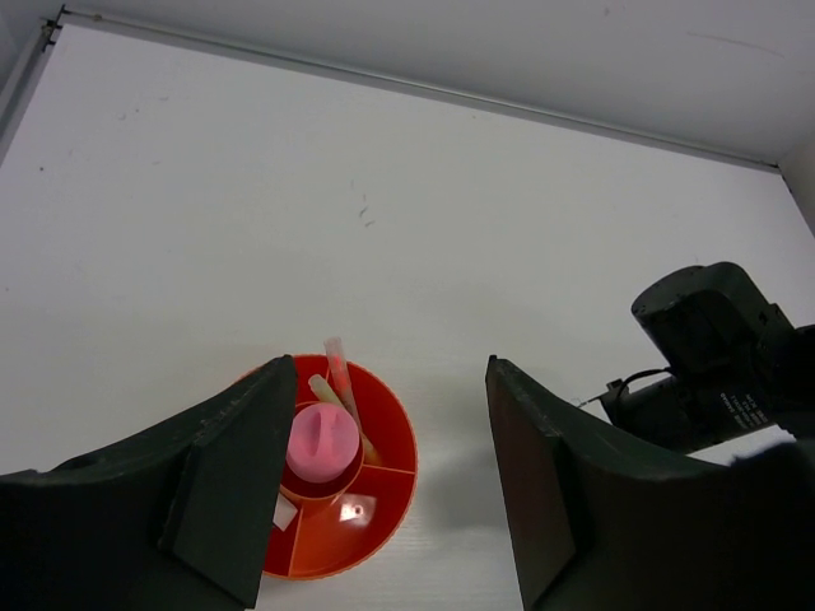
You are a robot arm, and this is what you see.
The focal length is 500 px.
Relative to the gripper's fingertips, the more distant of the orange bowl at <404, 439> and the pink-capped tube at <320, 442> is the orange bowl.
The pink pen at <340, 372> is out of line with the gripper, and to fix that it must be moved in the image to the right.
